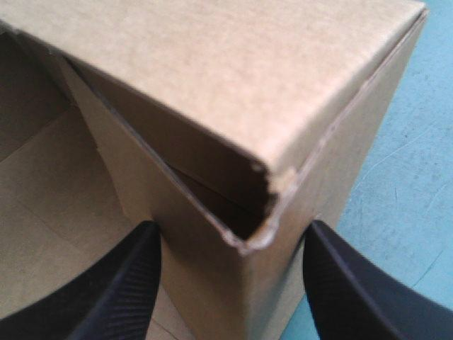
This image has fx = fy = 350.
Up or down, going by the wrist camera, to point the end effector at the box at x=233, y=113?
up
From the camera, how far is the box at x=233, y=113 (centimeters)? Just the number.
7.3
